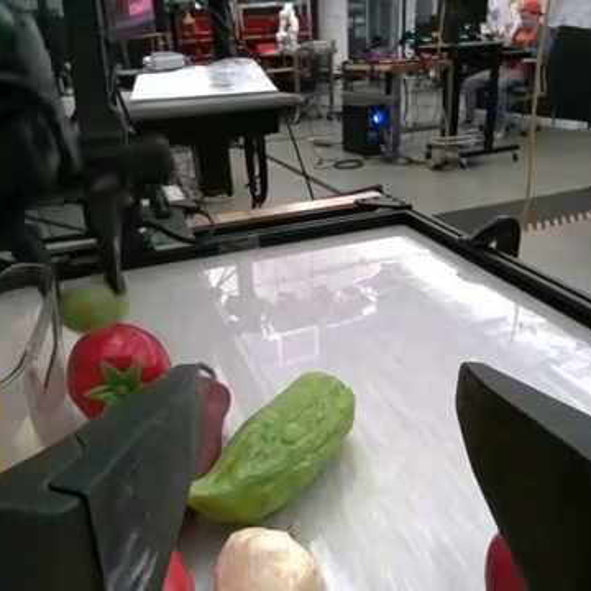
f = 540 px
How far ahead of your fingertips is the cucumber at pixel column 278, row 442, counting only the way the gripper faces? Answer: 12.7 cm
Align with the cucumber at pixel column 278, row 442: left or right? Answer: left
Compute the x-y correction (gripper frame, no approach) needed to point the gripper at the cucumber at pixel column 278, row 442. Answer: 1.0 cm left / 10.2 cm down
